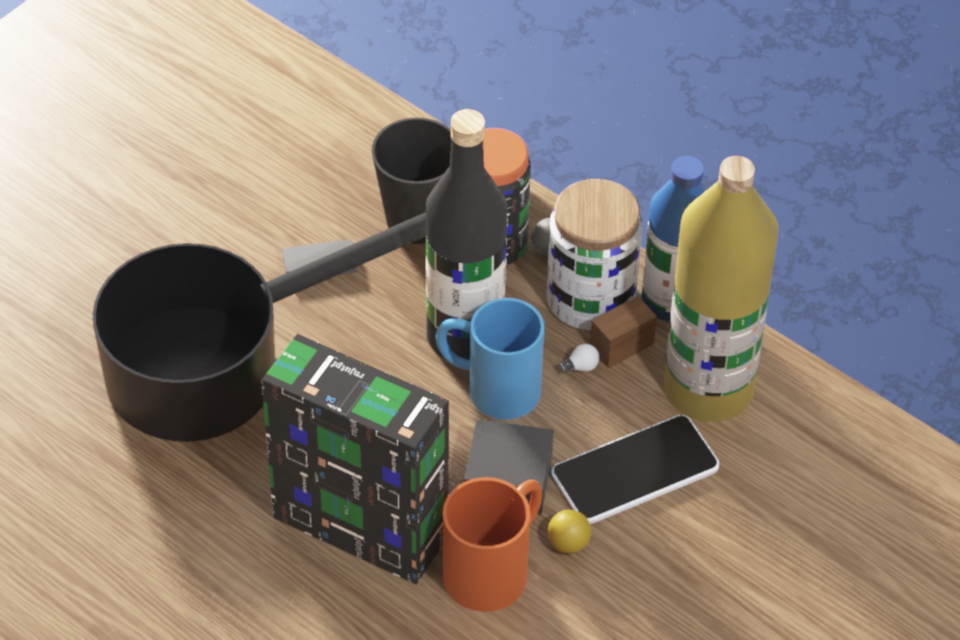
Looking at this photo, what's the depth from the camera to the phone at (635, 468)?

8.1 feet

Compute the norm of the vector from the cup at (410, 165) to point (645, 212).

3.0 feet

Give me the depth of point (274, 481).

7.9 feet

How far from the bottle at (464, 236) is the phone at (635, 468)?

0.9 feet

